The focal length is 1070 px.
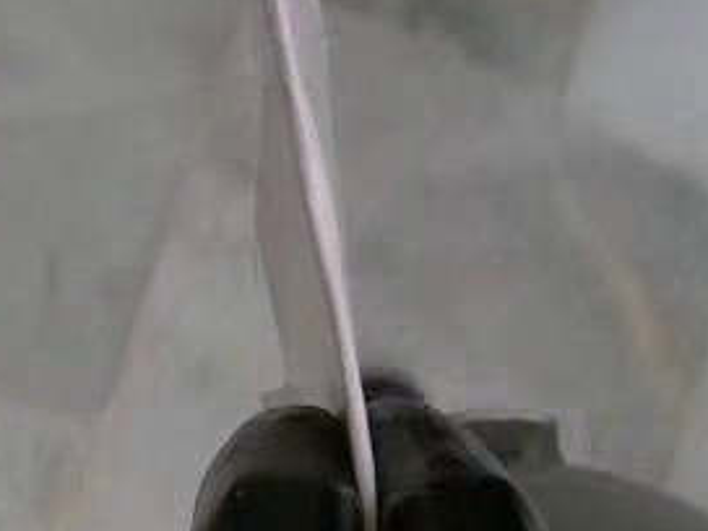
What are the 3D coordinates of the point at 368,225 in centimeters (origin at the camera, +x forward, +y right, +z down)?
(62.5, 0.7, -2.3)

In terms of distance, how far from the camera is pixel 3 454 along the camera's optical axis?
616 millimetres

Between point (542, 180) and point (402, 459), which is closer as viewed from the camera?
point (402, 459)

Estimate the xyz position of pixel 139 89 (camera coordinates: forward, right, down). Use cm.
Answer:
(63.3, -12.9, -10.5)

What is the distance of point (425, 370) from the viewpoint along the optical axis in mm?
616

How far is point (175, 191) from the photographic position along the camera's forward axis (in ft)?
2.06

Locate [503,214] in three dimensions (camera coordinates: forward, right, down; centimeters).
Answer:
(62.6, 8.5, -2.8)

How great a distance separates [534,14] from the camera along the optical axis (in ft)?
2.10

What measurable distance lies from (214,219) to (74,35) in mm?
141

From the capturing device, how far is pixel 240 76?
0.63m

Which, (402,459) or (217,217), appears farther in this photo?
(217,217)

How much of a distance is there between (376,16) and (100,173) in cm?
18.7

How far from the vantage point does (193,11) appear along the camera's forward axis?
25.11 inches

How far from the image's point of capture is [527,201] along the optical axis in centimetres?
62.7

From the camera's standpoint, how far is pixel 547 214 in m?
0.63

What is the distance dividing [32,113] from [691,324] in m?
0.41

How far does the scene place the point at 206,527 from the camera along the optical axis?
6.9cm

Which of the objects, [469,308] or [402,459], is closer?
[402,459]

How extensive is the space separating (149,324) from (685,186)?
32.2 cm

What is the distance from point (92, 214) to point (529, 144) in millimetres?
261

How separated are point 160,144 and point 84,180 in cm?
5.0
